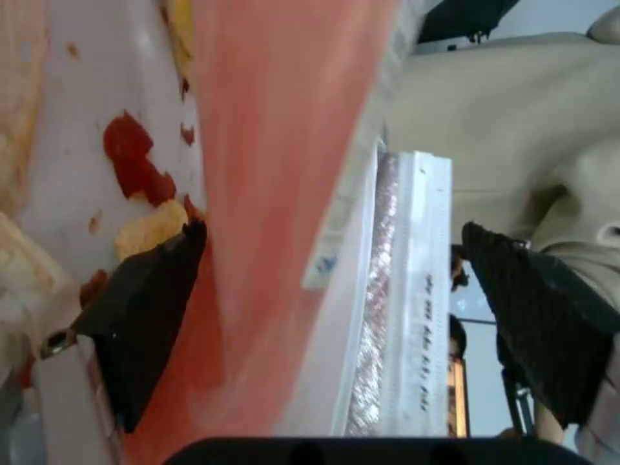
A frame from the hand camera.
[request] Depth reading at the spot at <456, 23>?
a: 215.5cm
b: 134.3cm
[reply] b: 134.3cm
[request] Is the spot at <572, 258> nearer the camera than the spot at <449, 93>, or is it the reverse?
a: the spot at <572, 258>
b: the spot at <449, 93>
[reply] a: the spot at <572, 258>
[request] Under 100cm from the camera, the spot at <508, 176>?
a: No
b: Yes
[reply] b: Yes
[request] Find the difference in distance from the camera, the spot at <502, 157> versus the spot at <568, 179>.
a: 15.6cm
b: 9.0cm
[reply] b: 9.0cm
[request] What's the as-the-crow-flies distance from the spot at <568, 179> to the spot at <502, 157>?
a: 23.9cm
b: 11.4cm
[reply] b: 11.4cm
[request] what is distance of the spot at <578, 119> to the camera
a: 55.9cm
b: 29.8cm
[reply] a: 55.9cm
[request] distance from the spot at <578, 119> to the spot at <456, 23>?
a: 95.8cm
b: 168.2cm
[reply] a: 95.8cm
